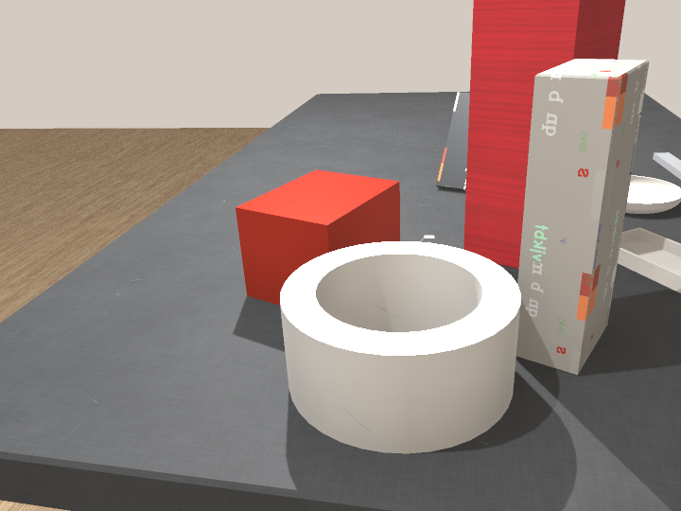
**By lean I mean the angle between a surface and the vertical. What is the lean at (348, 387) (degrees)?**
0

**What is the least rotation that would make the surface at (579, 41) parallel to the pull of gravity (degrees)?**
1

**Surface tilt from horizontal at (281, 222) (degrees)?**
90

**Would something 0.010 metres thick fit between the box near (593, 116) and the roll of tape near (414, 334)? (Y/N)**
N

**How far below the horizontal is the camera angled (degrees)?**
25

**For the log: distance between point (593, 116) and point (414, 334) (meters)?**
0.113

